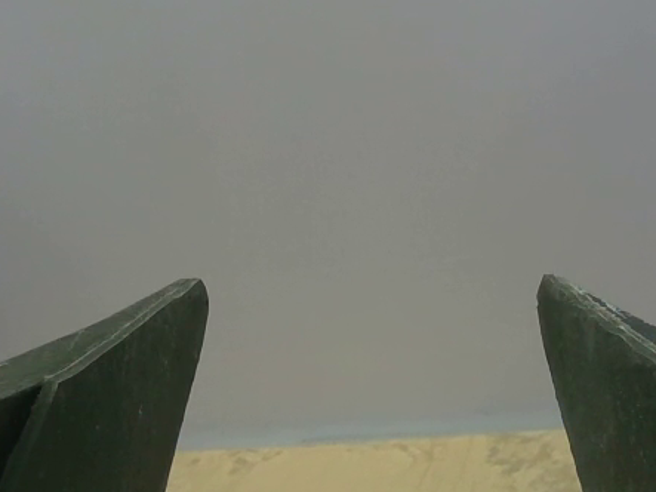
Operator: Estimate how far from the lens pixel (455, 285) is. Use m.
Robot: I'd say 0.769 metres.
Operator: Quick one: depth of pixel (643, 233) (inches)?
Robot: Roughly 27.7 inches.
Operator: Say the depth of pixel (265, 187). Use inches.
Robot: 30.8 inches, roughly.
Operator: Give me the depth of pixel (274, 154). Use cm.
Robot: Maybe 76.7 centimetres.
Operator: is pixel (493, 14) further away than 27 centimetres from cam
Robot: yes
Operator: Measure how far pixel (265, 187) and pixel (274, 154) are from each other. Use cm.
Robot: That's roughly 4.6 centimetres.
